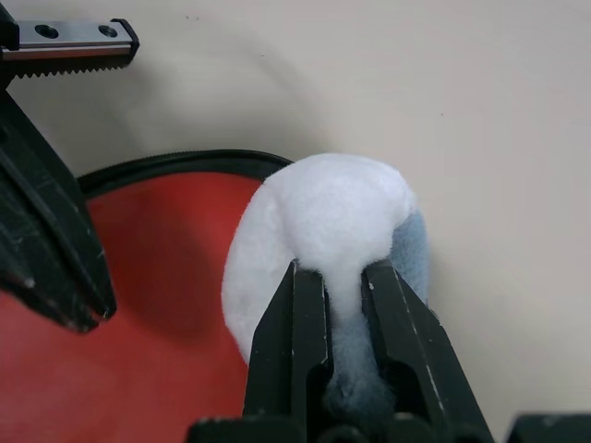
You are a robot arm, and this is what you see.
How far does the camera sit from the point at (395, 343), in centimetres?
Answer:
6.6 centimetres
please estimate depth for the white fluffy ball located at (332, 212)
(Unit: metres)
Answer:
0.086 metres
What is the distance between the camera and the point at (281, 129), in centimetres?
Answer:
20.6 centimetres
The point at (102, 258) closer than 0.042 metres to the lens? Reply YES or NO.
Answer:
NO
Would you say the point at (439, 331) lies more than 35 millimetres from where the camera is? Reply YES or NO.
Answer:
YES
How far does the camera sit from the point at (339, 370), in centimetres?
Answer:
7.0 centimetres
